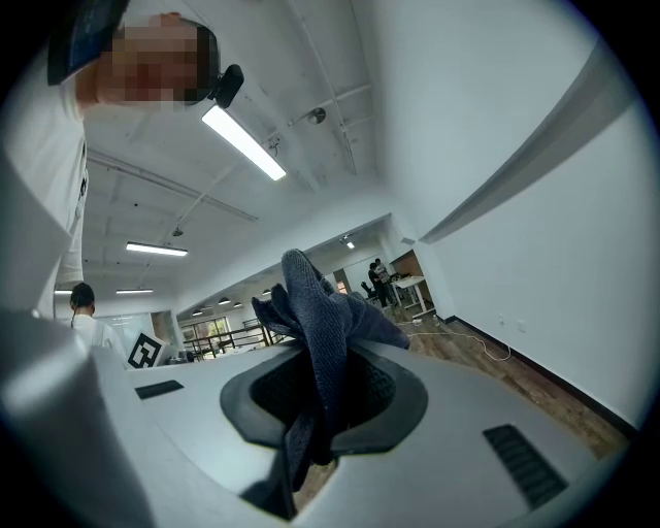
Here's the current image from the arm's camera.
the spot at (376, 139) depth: 2.031 metres
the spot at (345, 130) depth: 1.696 metres
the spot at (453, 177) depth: 0.944 metres
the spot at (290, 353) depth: 0.080 metres
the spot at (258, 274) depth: 3.576 metres
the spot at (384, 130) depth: 1.629 metres
